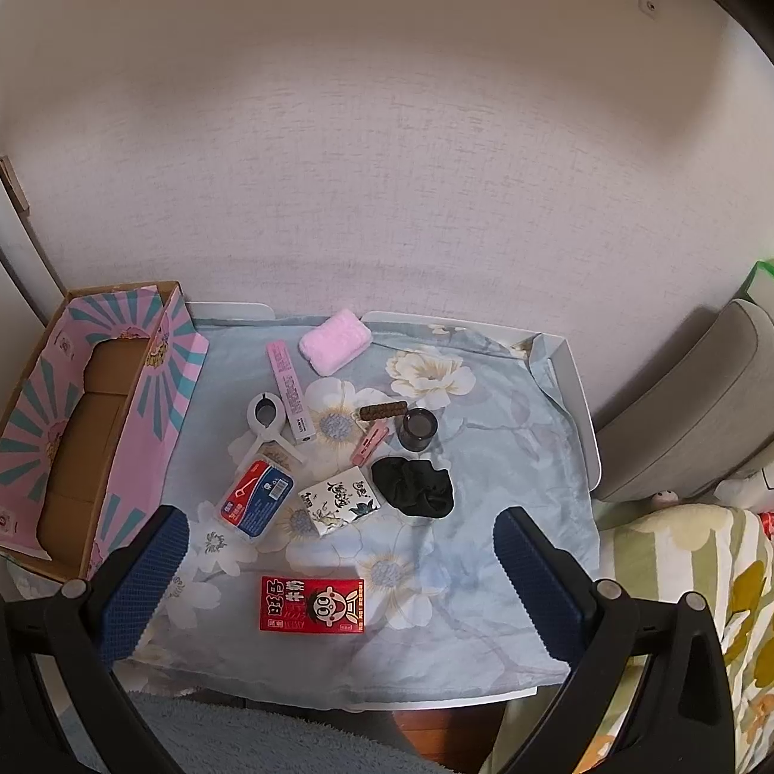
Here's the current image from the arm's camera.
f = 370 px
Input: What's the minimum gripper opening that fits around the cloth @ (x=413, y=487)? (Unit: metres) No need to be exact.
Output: 0.05 metres
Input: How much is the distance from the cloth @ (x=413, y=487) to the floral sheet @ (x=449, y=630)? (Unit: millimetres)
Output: 136 millimetres
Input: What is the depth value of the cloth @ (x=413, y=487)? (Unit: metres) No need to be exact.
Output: 0.31 metres
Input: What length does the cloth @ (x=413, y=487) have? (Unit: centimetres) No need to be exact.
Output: 7 centimetres
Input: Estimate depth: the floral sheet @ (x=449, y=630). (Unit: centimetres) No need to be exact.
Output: 27 centimetres
